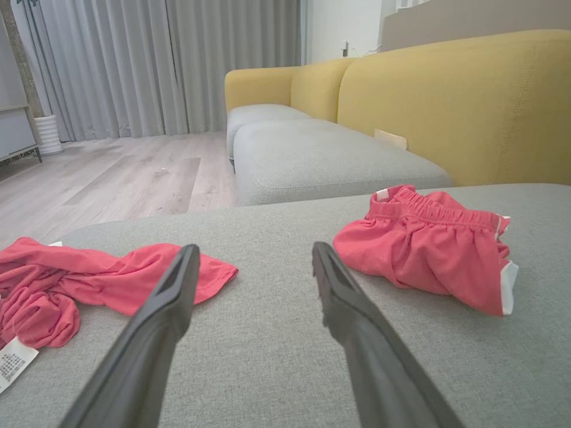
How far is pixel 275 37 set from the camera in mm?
3521

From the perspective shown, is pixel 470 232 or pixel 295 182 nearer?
pixel 470 232

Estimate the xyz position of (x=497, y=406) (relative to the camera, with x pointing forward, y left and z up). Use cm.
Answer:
(20.9, -15.2, -13.8)

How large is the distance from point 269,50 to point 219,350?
3940 millimetres

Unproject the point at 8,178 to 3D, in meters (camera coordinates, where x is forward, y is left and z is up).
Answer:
(2.002, 2.154, 0.284)

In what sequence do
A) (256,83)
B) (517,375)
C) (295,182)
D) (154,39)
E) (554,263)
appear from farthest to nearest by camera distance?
(154,39) → (256,83) → (295,182) → (554,263) → (517,375)

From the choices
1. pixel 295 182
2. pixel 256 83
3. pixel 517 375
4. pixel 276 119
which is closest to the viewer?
pixel 517 375

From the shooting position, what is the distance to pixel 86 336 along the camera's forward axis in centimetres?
24.4

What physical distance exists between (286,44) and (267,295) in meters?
3.919

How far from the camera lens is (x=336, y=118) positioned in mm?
1827

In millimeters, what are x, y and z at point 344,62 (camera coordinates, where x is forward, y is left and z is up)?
(1745, -334, 876)

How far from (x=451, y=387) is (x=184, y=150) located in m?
2.903

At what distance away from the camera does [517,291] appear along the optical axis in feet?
1.001

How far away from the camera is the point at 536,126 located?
0.720 meters

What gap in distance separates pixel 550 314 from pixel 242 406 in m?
0.292

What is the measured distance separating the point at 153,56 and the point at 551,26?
3599 millimetres

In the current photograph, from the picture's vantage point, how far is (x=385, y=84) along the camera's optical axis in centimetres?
123.9

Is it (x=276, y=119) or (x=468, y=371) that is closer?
(x=468, y=371)

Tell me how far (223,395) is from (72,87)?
4258 mm

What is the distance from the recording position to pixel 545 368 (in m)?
0.234

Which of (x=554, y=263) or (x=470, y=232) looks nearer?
(x=470, y=232)

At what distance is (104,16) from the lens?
3037mm

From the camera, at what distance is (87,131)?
345.6 cm
